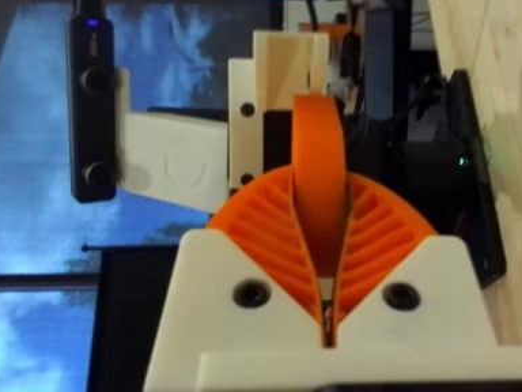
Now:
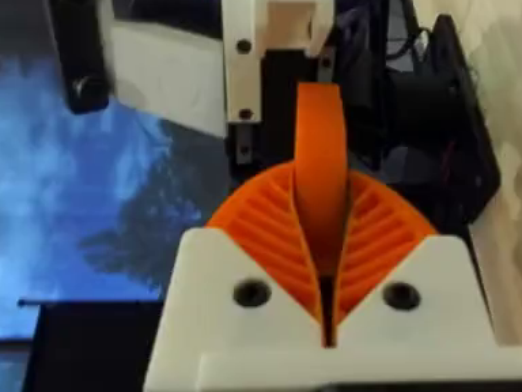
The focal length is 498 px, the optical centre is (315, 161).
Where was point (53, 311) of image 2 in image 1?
[114, 255]
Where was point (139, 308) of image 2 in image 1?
hidden
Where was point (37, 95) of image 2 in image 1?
hidden
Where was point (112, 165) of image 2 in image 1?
hidden
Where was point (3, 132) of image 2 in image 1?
[44, 83]
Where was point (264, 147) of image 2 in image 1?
hidden
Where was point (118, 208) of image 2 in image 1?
hidden
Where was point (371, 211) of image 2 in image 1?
on the gripper
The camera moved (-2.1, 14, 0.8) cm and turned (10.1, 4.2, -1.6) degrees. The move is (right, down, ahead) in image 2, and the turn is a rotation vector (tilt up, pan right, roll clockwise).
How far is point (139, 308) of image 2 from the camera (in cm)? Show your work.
In image 1: hidden, so can't triangulate
Depth ~ 180.9 cm
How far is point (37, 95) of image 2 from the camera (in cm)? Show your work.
In image 1: hidden, so can't triangulate
Depth ~ 248.2 cm
